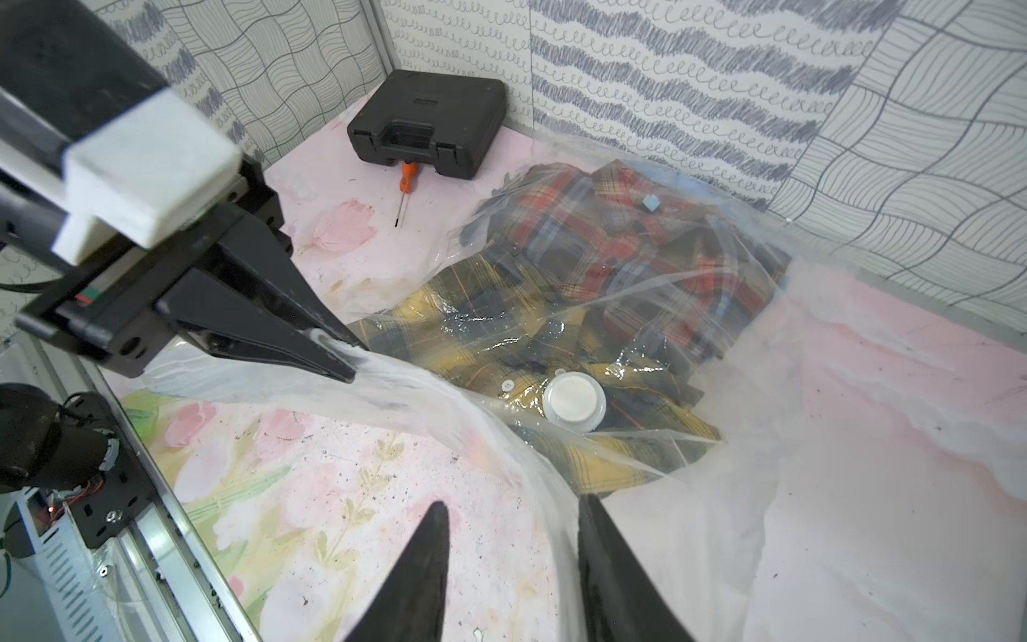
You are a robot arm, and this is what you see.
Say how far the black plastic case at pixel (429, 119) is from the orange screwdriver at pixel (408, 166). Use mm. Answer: roughly 80 millimetres
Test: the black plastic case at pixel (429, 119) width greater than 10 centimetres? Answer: yes
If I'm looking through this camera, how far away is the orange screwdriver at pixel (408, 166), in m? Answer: roughly 0.62 metres
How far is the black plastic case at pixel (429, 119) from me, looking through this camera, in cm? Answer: roughly 60 centimetres
